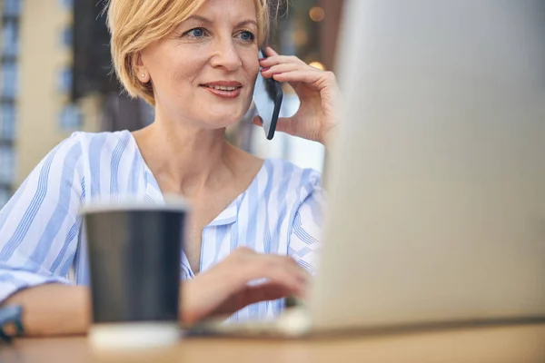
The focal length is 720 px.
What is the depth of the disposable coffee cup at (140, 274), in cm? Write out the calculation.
Edge pixels: (133, 199), (133, 350)
Physical span ≈ 11.6 cm
Span in pixels = 350 − 199 = 151 px
Depth = focal length × physical span / span in pixels = 720 × 11.6 / 151 = 55.3 cm
